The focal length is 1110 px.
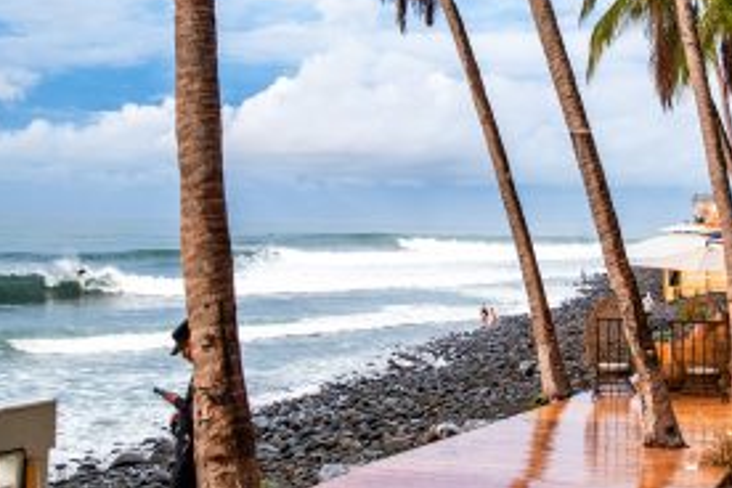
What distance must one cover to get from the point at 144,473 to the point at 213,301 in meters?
10.1

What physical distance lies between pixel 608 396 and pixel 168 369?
15.4m

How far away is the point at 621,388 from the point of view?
14.9 meters

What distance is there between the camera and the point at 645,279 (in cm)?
6129

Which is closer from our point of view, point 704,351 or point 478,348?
point 704,351

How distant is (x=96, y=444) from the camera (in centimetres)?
1837

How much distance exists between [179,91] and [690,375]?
10102 mm

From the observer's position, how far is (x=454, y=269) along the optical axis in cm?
7685

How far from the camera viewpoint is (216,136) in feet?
20.8

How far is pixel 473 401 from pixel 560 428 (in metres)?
8.56

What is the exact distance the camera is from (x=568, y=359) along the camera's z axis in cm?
2723

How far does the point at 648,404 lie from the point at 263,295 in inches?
1661

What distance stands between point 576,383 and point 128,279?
36.8 m

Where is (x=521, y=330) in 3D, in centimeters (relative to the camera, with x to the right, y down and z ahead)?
(504, 278, 3589)

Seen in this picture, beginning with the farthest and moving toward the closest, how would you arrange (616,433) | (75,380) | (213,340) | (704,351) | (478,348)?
(478,348), (75,380), (704,351), (616,433), (213,340)

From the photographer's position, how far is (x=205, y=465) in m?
6.29

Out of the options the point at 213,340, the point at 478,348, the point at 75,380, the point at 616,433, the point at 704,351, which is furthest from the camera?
the point at 478,348

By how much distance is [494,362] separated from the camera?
89.9 ft

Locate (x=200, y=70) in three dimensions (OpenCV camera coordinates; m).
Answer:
(-0.90, -0.96, 6.23)

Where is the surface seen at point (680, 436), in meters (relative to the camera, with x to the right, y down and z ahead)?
(3.16, 1.93, 11.03)

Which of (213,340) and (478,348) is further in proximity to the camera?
(478,348)

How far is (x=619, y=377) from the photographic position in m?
15.0
